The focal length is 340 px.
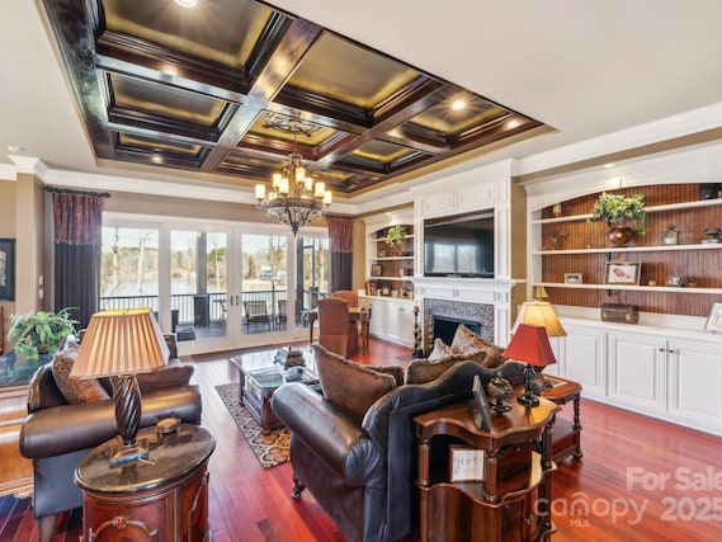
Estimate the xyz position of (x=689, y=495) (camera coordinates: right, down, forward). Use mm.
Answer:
(2216, 1517, 2395)

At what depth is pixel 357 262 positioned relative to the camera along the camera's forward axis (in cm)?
774

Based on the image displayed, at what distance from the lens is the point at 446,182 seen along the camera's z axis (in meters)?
5.29

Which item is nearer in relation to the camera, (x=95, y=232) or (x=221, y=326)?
(x=95, y=232)

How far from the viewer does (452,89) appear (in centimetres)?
278

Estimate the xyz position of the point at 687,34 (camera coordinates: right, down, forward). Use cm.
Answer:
(189, -137, 206)

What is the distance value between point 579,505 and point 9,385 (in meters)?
3.72

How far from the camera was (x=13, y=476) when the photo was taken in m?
2.05

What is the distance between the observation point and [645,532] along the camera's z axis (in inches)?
81.0

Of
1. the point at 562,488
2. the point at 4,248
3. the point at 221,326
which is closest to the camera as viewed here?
the point at 562,488

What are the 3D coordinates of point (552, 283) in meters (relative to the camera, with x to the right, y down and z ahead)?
(2.48, 0.16, 4.55)

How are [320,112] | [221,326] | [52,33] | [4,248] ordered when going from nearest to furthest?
[52,33] → [320,112] → [4,248] → [221,326]

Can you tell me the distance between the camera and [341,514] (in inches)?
73.5

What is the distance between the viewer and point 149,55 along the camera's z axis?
7.81 ft

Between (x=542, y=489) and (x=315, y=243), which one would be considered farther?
(x=315, y=243)

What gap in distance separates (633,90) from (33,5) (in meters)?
3.87

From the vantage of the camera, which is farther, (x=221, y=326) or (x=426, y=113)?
(x=221, y=326)

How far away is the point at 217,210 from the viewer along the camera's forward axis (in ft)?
19.9

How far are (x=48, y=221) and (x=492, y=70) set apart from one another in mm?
5821

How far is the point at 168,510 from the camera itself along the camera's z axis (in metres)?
1.45

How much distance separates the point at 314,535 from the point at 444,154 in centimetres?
406

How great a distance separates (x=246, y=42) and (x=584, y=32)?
2.13 m

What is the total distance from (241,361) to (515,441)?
328 centimetres
